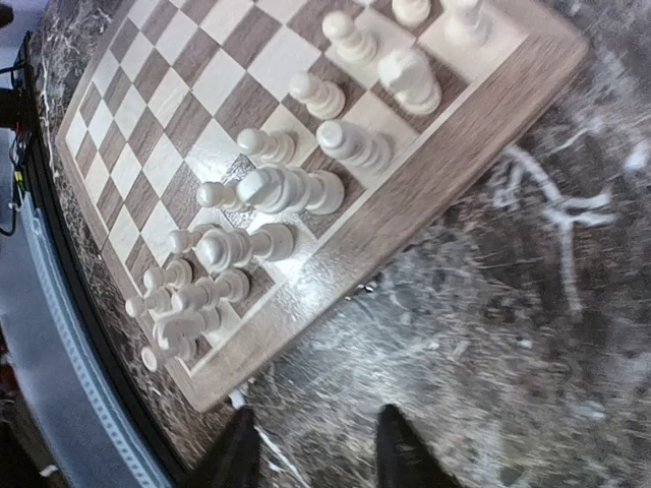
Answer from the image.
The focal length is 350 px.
> What is the depth value of the spot at pixel x=40, y=232 (millimeters)?
Depth: 348 mm.
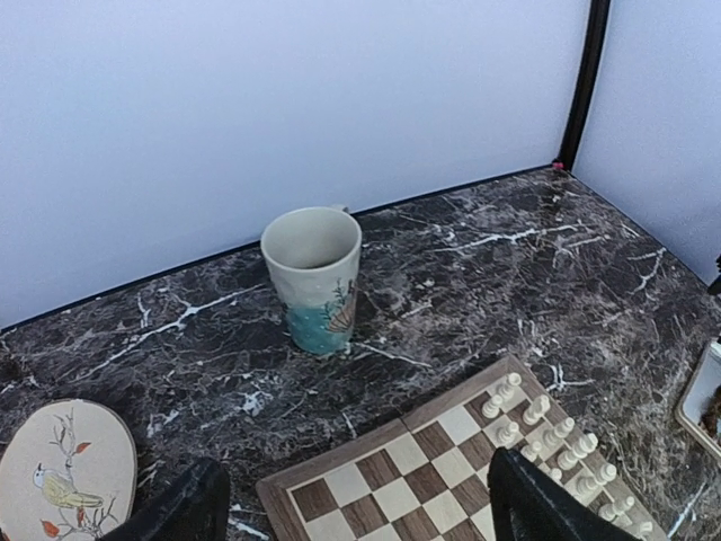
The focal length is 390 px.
> What is the depth value of the spot at pixel x=515, y=79 (millimeters)?
Depth: 587 mm.
